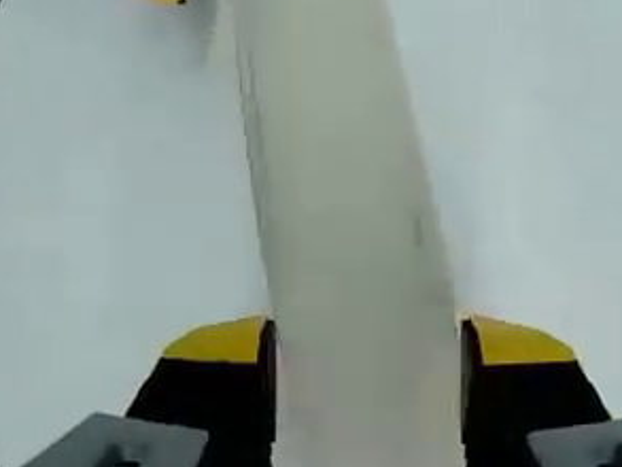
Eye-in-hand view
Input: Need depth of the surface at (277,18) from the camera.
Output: 18.0 cm
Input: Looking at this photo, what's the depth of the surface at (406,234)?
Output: 16.5 cm
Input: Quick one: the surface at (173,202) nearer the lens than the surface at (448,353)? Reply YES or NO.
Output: NO
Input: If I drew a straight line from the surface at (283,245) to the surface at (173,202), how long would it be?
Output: 5.2 cm
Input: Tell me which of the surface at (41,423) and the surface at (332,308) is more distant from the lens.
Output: the surface at (41,423)
